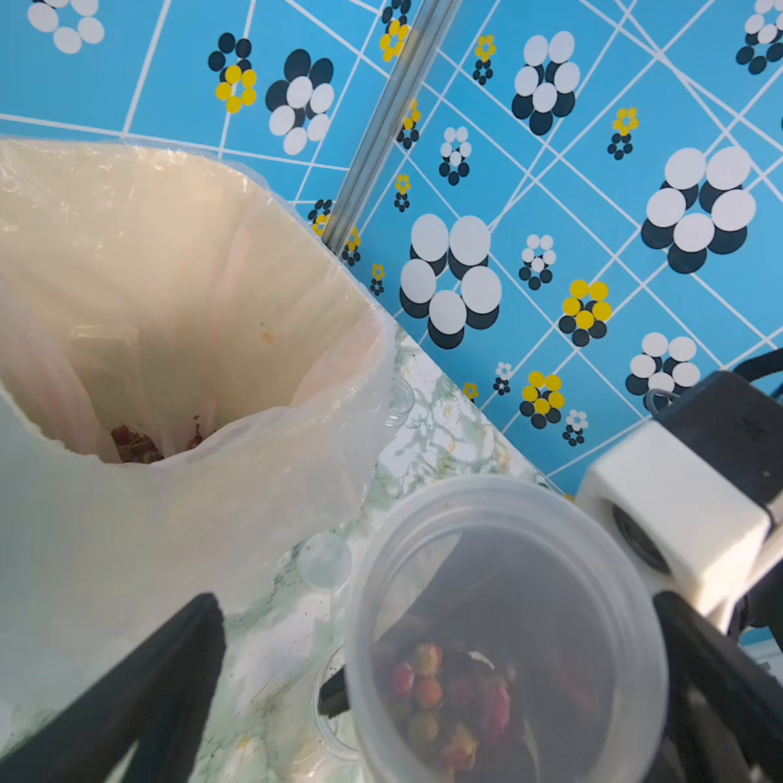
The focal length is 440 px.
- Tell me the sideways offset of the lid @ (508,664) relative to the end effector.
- 1.5 centimeters to the right.
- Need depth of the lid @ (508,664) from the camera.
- 8.1 centimeters.
